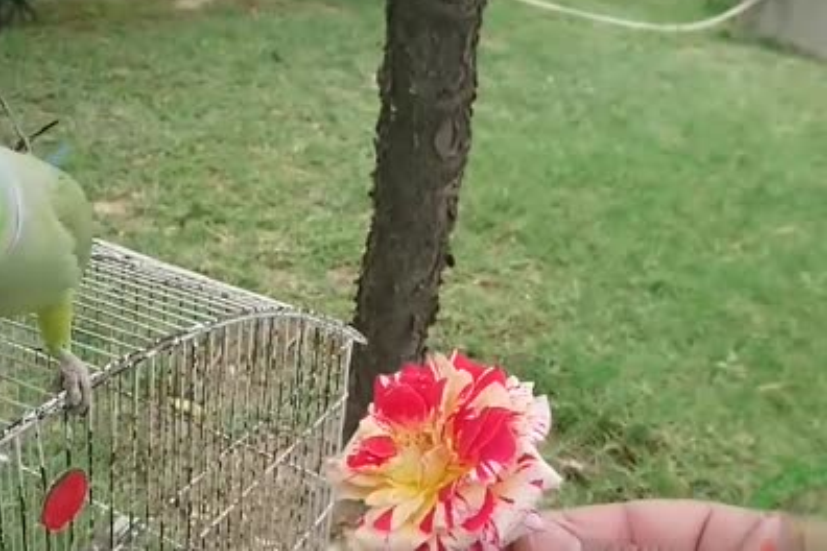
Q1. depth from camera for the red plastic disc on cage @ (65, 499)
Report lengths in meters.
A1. around 0.718 meters

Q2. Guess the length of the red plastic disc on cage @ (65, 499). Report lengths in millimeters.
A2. around 25 millimeters

